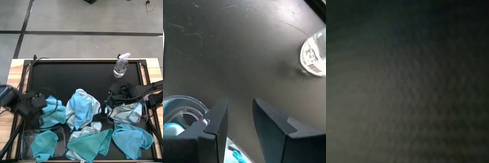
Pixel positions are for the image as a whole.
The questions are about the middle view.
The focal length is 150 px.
| sideways alignment to the pale-towel basket seen at [179, 106] | left 3.4 in |
| lens-to-pale-towel basket seen at [179, 106] distance | 8.7 in |
| vertical error from the gripper's centerline to the pale-towel basket seen at [179, 106], wrist view | down 2.3 in |
